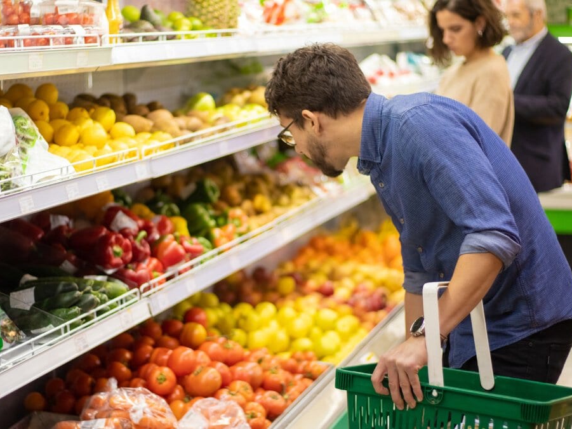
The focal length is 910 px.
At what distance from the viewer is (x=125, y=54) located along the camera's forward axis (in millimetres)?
2840

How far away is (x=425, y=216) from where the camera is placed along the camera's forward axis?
2.05 m

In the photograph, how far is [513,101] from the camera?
4.74 metres

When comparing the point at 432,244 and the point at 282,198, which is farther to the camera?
the point at 282,198

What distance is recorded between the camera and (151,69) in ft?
14.1

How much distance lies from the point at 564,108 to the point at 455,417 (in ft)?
11.0

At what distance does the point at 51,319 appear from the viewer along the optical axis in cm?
262

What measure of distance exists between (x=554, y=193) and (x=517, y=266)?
541 centimetres

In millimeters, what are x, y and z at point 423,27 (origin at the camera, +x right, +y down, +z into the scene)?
(959, -1308, 6361)

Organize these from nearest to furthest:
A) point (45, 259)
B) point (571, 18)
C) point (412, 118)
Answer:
point (412, 118), point (45, 259), point (571, 18)

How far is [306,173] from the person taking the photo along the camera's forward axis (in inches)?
206

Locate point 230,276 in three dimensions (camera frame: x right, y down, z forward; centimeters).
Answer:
(-29, 32, 475)

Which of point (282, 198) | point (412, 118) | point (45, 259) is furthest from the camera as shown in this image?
point (282, 198)

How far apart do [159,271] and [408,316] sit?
3.85 ft

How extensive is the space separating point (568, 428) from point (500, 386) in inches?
8.3

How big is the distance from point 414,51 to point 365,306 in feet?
12.1

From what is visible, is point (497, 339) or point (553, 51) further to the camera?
point (553, 51)

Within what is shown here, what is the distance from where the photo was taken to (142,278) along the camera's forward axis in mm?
3134

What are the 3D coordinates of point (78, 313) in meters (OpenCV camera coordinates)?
(-0.62, 0.30, 2.70)

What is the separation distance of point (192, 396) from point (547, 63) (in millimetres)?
2728

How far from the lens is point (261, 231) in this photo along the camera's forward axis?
4.25 meters

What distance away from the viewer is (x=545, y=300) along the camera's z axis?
84.6 inches

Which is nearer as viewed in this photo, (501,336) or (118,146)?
(501,336)
